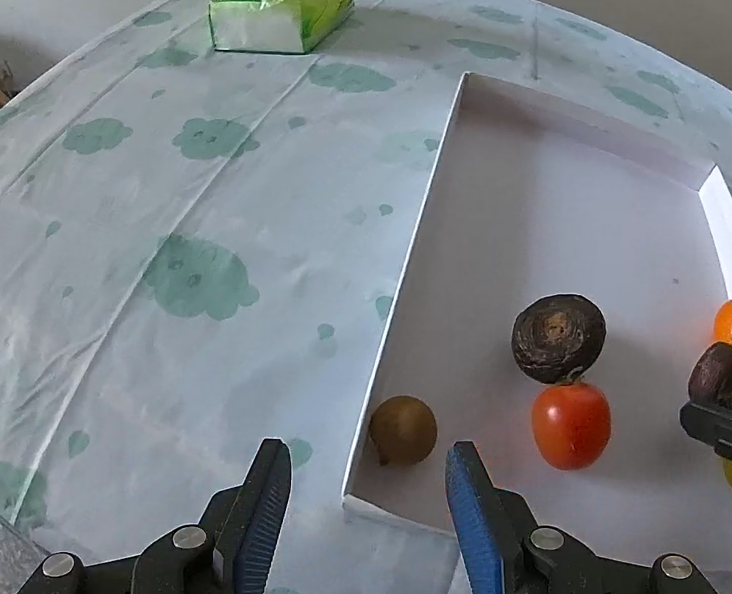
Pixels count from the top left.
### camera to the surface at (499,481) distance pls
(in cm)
16.1 cm

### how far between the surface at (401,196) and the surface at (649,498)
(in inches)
7.9 in

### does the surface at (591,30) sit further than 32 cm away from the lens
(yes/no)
yes

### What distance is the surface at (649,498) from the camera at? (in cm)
15.6 cm

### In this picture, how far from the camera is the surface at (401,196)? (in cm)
25.1 cm

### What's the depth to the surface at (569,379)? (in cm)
16.2 cm

